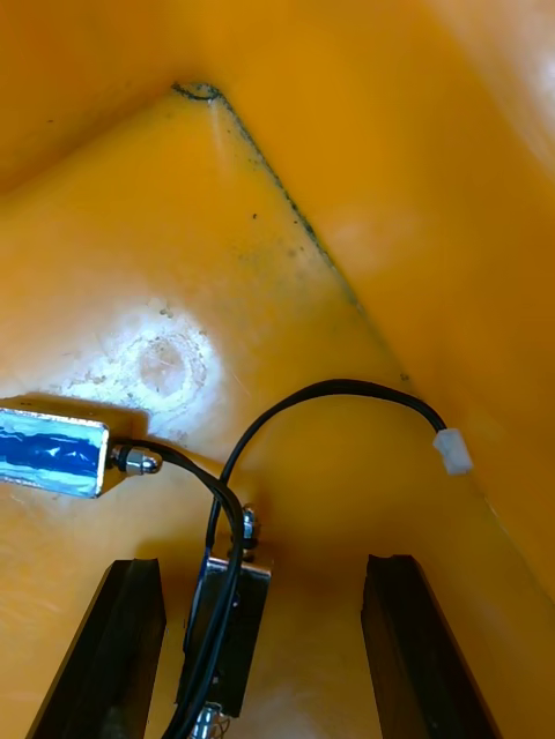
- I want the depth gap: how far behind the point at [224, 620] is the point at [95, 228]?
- 0.9 inches.
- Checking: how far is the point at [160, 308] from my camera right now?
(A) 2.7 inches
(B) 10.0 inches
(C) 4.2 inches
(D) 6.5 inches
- C
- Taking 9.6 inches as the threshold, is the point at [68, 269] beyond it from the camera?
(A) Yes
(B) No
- B
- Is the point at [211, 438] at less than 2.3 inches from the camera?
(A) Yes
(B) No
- B
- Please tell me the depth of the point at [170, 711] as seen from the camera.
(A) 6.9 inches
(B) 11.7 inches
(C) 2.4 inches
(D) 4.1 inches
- D
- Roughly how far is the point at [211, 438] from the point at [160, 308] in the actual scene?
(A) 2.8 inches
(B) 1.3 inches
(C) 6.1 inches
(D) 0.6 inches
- B
